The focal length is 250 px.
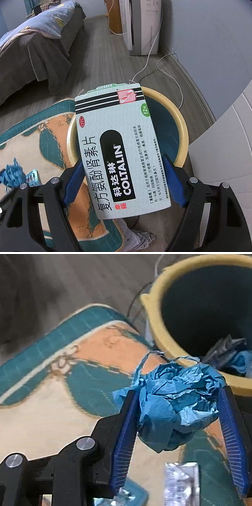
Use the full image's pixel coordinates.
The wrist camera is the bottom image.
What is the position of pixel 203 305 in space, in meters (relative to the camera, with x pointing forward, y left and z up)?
(0.402, -0.134, 0.130)

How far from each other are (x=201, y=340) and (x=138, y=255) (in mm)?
537

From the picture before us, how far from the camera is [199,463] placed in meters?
0.222

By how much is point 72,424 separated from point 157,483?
0.368 feet

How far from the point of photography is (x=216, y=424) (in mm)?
236

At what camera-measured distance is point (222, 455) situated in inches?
8.68

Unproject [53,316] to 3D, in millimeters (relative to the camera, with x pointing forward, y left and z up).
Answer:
(727, 231, 185)

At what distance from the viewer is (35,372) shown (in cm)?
30.9

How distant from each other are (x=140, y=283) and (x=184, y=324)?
0.406m

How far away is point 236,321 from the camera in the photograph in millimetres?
437

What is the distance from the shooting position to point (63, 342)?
32.5 centimetres

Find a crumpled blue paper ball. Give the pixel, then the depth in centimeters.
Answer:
(177, 403), 11.7 centimeters

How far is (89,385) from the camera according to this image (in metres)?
0.292

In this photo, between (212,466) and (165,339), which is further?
(165,339)

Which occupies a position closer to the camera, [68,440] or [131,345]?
[68,440]

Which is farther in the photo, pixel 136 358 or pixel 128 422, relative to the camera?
pixel 136 358

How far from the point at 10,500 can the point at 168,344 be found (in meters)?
0.231

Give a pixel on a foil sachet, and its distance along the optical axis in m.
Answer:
(181,492), 0.205 m

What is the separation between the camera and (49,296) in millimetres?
782
